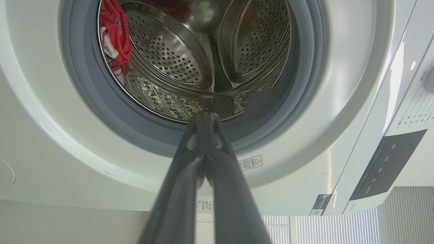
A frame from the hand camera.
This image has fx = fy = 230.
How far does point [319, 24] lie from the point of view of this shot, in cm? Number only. 26.4
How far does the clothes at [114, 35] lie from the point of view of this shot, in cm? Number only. 39.0
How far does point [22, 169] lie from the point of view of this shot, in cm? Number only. 40.0
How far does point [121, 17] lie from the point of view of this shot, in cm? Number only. 40.6
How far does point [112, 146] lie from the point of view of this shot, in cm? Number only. 38.7
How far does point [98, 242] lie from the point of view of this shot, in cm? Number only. 100.2
